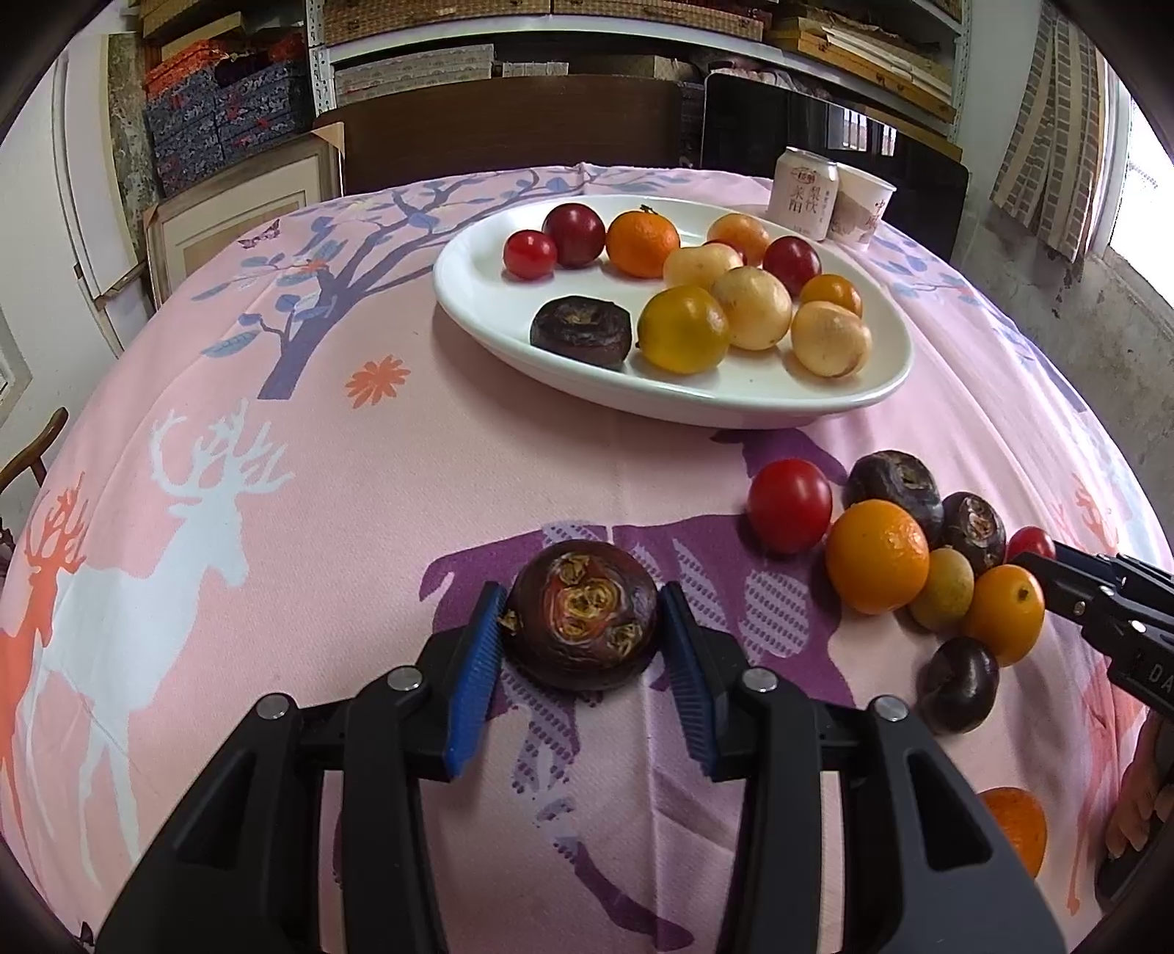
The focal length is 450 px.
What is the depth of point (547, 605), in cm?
10.9
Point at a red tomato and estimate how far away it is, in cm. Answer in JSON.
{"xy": [789, 505], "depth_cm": 12.7}
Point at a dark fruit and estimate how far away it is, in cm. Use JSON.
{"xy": [580, 610], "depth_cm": 10.7}
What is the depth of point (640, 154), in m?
0.890
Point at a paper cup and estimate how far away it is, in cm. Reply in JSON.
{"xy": [862, 200], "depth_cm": 31.4}
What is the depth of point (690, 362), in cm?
17.1
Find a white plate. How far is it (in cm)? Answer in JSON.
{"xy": [633, 389], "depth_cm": 13.5}
